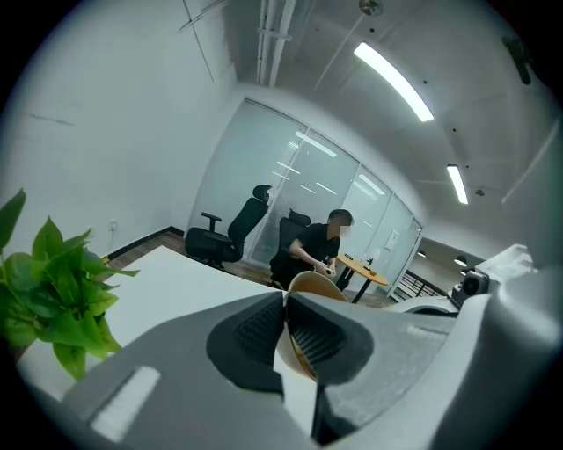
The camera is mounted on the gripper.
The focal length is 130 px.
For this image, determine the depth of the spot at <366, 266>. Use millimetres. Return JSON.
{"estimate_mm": 1792}
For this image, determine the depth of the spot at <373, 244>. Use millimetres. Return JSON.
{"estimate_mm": 2386}
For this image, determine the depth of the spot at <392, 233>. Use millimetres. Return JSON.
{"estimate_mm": 2418}
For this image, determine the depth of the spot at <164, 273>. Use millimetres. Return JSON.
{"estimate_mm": 276}
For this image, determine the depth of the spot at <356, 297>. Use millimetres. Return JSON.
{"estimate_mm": 1801}
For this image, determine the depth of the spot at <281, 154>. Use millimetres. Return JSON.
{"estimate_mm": 1799}
